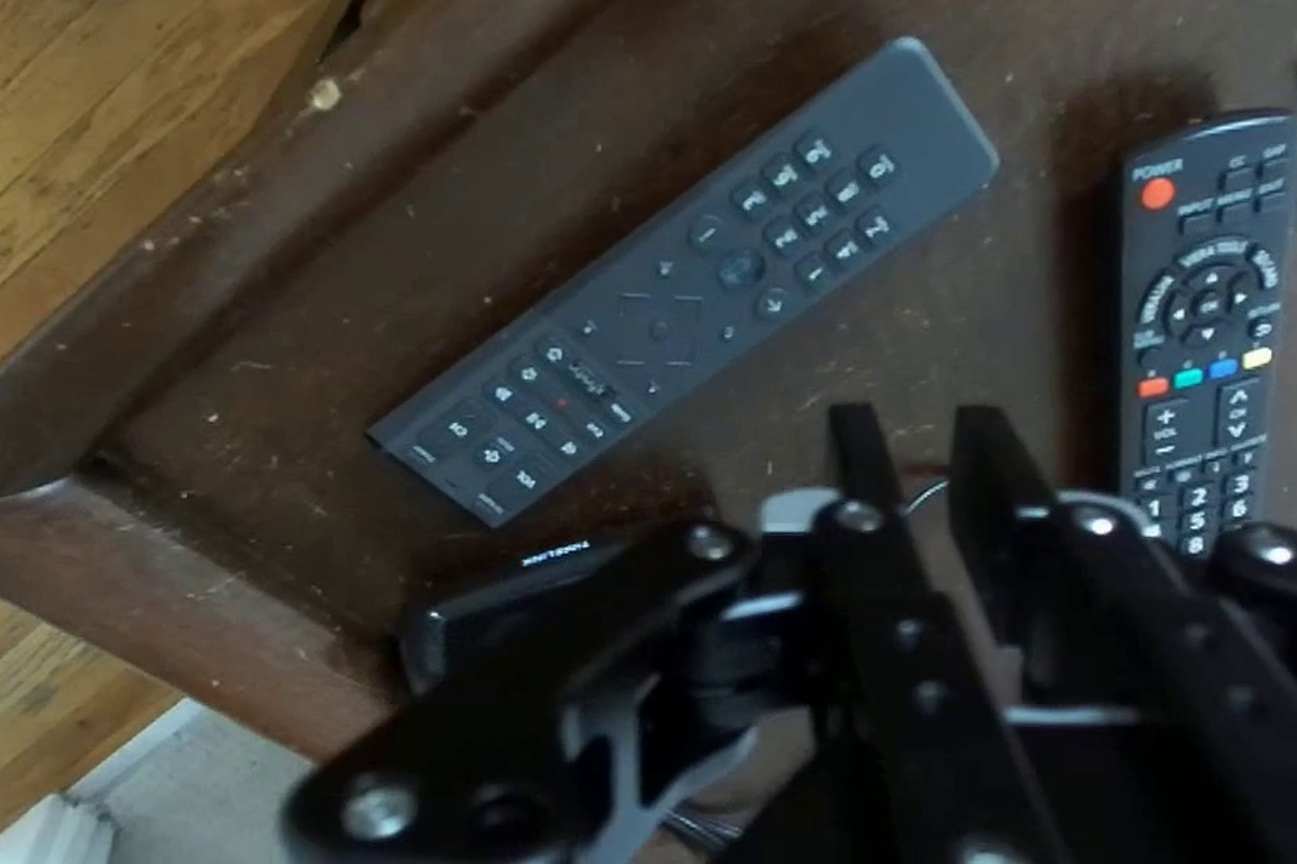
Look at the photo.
* **measured depth of the grey remote control:** 26.0 centimeters
* **the grey remote control size along longest axis:** 16.9 centimeters
* **the blacker remote located at (x=1209, y=306) ↔ the grey remote control located at (x=686, y=286) distance:** 14.5 centimeters
